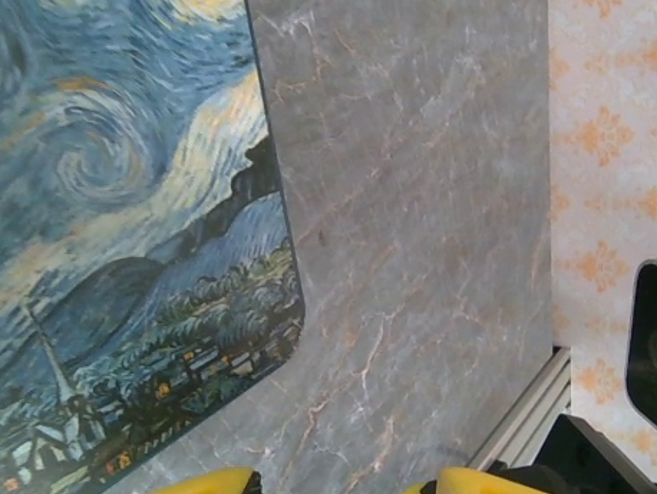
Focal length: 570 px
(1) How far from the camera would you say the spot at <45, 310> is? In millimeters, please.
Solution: About 109 mm.
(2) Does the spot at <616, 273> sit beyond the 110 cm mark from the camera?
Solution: No.
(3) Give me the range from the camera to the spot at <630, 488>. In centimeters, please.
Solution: About 14.0 cm.
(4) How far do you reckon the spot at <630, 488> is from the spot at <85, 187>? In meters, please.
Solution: About 0.149 m.
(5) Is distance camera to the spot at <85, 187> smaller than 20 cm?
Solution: Yes.
